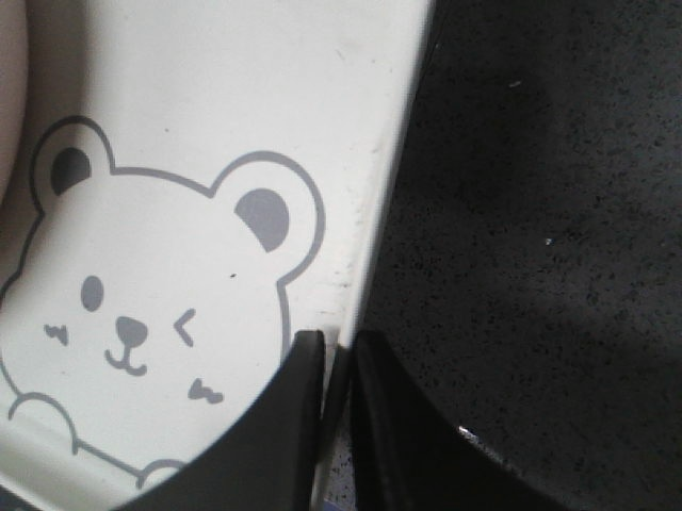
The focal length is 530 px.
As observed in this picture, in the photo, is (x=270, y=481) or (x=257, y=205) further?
(x=257, y=205)

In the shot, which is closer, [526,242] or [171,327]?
[171,327]

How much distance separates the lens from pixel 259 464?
2.63 inches

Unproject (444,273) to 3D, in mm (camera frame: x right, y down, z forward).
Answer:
(42, 14, 218)

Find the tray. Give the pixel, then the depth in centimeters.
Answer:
(213, 86), 14.2 centimeters

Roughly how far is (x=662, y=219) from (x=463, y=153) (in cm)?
7.8

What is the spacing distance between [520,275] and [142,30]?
156 mm

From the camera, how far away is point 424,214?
226mm

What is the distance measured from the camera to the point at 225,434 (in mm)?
75

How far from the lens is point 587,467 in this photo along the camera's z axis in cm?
19.2

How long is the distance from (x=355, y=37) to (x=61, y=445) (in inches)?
5.65

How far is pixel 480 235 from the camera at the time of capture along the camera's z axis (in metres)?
0.21

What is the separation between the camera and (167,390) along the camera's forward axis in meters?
0.15

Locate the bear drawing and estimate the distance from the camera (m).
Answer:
(149, 286), 0.148 m

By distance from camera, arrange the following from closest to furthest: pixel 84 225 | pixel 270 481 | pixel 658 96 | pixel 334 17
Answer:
1. pixel 270 481
2. pixel 334 17
3. pixel 84 225
4. pixel 658 96

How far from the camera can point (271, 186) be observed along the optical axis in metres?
0.14

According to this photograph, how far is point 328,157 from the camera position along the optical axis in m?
0.13

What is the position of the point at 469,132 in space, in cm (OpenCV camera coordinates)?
(5.4, -4.5, 22.6)

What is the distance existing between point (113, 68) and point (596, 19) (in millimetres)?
181
